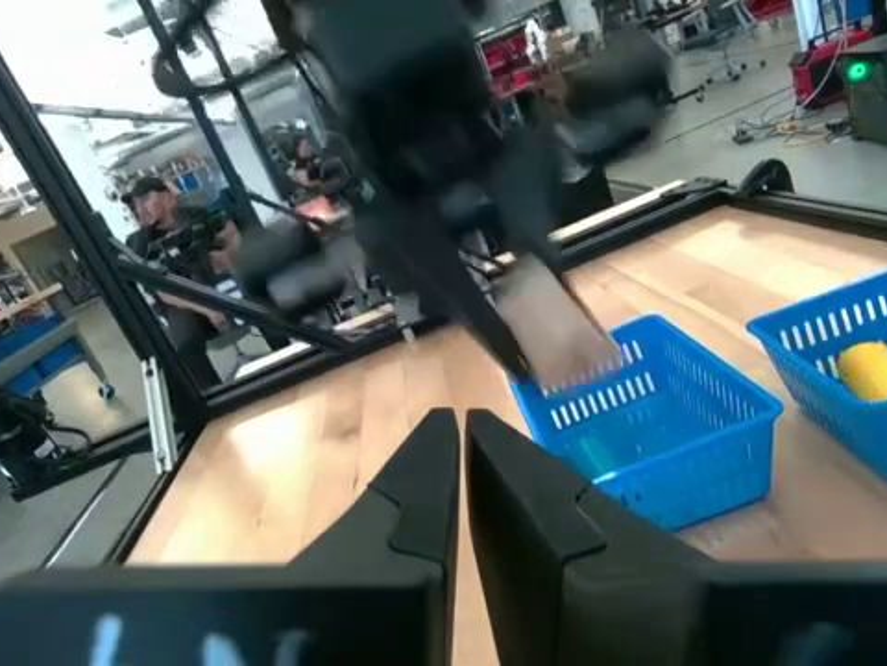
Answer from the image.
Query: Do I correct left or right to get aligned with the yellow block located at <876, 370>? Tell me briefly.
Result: From the hand's current position, the yellow block located at <876, 370> is to the right.
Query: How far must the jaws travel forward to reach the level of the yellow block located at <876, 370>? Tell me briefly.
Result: The approach-axis offset between the TCP and the yellow block located at <876, 370> is 0.201 m.
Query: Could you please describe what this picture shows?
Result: A blurred robot arm holds a pale, blocky object over a blue plastic basket on a wooden tabletop, with another blue basket holding something yellow to the right and a workshop with people in the background.
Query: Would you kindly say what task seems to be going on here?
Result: Moving objects into or out of baskets
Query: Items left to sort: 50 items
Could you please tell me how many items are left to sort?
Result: There are 50 items left to sort.
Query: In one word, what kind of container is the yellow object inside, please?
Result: Basket
